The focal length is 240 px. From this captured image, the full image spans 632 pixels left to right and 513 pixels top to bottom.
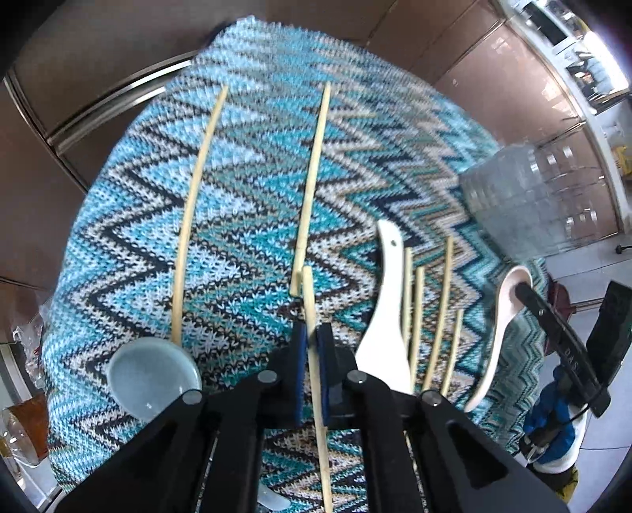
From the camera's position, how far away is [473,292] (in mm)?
191

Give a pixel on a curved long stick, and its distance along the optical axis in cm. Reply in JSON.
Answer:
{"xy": [188, 212], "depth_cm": 12.4}

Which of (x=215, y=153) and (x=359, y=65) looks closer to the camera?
(x=215, y=153)

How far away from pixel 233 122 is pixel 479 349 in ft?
0.939

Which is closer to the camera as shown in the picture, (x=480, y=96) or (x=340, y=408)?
(x=340, y=408)

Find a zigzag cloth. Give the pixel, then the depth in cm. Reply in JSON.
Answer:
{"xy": [244, 236], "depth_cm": 13.4}

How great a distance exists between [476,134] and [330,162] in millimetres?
277

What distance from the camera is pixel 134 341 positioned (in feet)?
0.274

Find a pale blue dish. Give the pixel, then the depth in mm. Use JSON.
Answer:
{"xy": [152, 376], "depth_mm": 88}

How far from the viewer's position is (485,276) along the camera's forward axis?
7.98 inches

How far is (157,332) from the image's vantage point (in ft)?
0.356

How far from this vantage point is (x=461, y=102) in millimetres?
666

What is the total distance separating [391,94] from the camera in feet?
0.688

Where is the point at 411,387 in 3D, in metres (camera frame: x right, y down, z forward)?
(0.070, 0.086, 0.146)

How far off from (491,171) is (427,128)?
89mm

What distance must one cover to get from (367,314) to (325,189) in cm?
8.7

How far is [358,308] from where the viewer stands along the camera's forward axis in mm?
150

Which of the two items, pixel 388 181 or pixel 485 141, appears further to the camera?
pixel 485 141

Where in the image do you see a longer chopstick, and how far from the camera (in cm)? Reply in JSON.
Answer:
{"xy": [311, 173], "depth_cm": 15.4}

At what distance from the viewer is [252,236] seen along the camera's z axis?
0.447ft

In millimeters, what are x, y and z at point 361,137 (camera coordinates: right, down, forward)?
(41, -108, 180)

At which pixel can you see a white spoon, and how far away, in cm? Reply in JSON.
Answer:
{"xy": [384, 316], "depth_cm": 14.5}
